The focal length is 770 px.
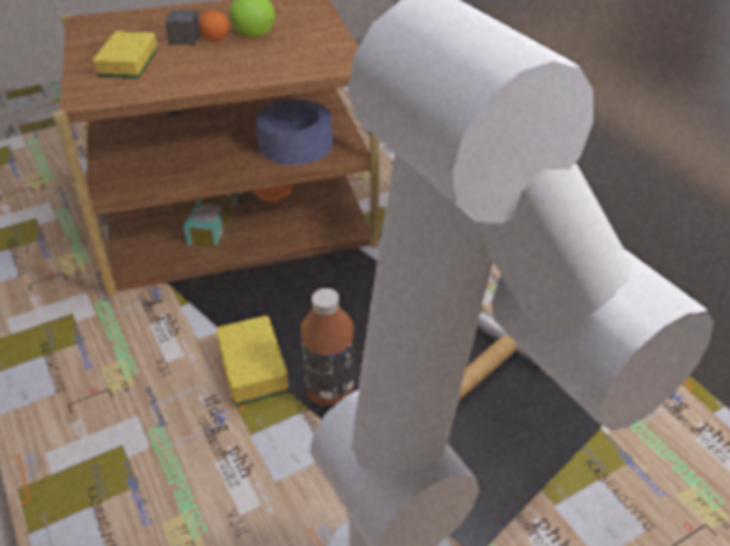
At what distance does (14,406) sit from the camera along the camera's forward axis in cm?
99.0

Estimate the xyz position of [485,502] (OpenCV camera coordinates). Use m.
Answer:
(0.136, 0.259, 0.878)

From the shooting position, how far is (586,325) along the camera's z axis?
0.50 meters

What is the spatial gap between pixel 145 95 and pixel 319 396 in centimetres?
44.4

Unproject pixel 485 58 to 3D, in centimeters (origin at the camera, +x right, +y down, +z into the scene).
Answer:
(6.6, -11.7, 41.1)

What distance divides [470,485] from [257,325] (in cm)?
46.3

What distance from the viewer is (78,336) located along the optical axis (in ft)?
3.54

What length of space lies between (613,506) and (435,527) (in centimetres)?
31.0

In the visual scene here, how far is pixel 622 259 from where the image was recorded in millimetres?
509

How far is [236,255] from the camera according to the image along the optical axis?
1183 millimetres

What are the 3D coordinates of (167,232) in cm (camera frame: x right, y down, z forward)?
(-31.6, -6.6, 122.6)

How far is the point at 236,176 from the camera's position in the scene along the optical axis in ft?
3.58

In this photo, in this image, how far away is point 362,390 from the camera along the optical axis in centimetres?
60.8

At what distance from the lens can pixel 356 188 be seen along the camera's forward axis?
1343mm

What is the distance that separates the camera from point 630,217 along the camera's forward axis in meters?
1.29
